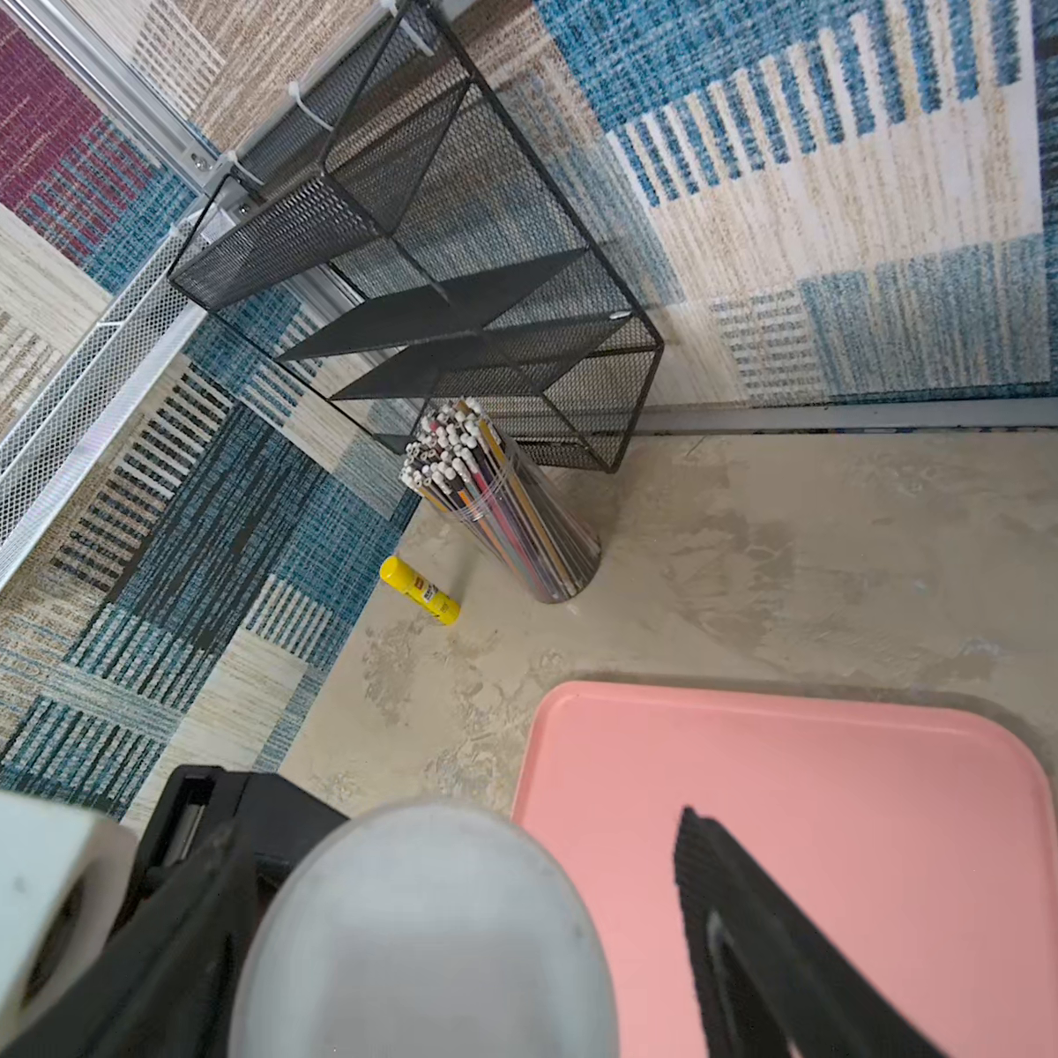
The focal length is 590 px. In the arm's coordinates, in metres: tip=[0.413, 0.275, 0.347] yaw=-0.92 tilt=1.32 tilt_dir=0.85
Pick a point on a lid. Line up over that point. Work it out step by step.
Lid: at (421, 942)
Spot straight below the gripper: (473, 863)
Error right in the image ~ -0.009 m
Error up in the image ~ -0.010 m
Image right, in the arm's axes = (cos(yaw), sin(yaw)) = (cos(-0.92), sin(-0.92)) = (0.606, -0.796)
Image up, in the arm's axes = (-sin(yaw), cos(yaw)) = (0.796, 0.606)
Move = error right * image right + error up * image up = -0.009 * (0.606, -0.796) + (-0.010) * (0.796, 0.606) = (-0.013, 0.001) m
New position = tip + move = (0.413, 0.275) + (-0.013, 0.001) = (0.400, 0.276) m
Distance to move = sqrt((-0.013)**2 + 0.001**2) = 0.013 m
Lined up already (within 0.02 m)? 0.013 < 0.02, so yes
